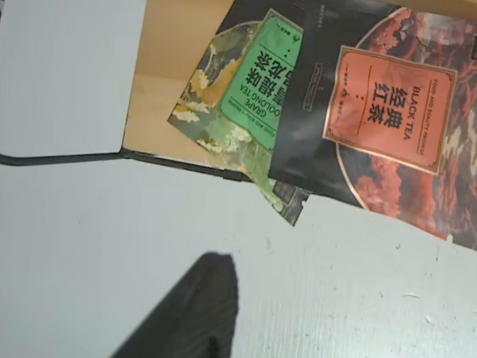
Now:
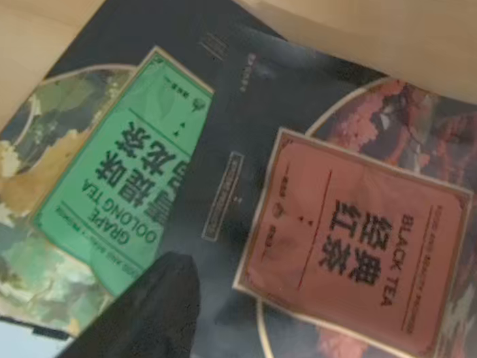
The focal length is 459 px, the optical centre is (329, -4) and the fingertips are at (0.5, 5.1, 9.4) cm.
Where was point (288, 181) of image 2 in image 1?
[347, 75]
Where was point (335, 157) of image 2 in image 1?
[373, 58]
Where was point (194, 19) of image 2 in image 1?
out of view
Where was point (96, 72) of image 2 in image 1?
[241, 27]
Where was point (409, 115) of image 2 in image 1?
[417, 29]
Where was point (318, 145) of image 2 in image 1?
[363, 53]
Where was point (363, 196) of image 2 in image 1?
[390, 78]
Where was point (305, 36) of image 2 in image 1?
out of view
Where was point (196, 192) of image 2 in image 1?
[298, 86]
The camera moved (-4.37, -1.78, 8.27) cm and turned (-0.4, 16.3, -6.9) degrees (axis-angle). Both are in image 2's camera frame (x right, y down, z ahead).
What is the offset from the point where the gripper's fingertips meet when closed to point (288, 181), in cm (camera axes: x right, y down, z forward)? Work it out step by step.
Same point in image 1: (347, 75)
Lens distortion: small
Corrected for the turn = (347, 75) rotated by (0.4, -16.3, 6.9) degrees = (205, 68)
Shift in y = 68 - 181 = -113 px
Pixels from centre = 68 - (-4) = 72 px
Depth = (focal length × move down - pixels from centre × move ahead) / shift = (459 × (-1.78) - 72 × 8.27) / (-113) = (-817.02 - 595.44) / (-113) = -1412.46 / (-113) = 12.5 cm
Right of the camera ≈ -1.1 cm
Down from the camera ≈ 4.7 cm
Offset = (right, down, depth) - fingertips = (-1.1, 4.7, 12.5) - (0.5, 5.1, 9.4) = (-1.6, -0.4, 3.1) cm
Is that point where the fingertips would close? no
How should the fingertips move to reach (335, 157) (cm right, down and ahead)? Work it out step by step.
Same point in image 1: (373, 58)
Lens distortion: small
Corrected for the turn = (373, 58) rotated by (0.4, -16.3, 6.9) degrees = (234, 53)
Shift in y = 53 - 157 = -104 px
Pixels from centre = 53 - (-4) = 57 px
Depth = (focal length × move down - pixels from centre × move ahead) / shift = (459 × (-1.78) - 57 × 8.27) / (-104) = (-817.02 - 471.39) / (-104) = -1288.41 / (-104) = 12.4 cm
Right of the camera ≈ 0.1 cm
Down from the camera ≈ 4.1 cm
Offset = (right, down, depth) - fingertips = (0.1, 4.1, 12.4) - (0.5, 5.1, 9.4) = (-0.4, -1.0, 3.0) cm
Is that point where the fingertips would close? no
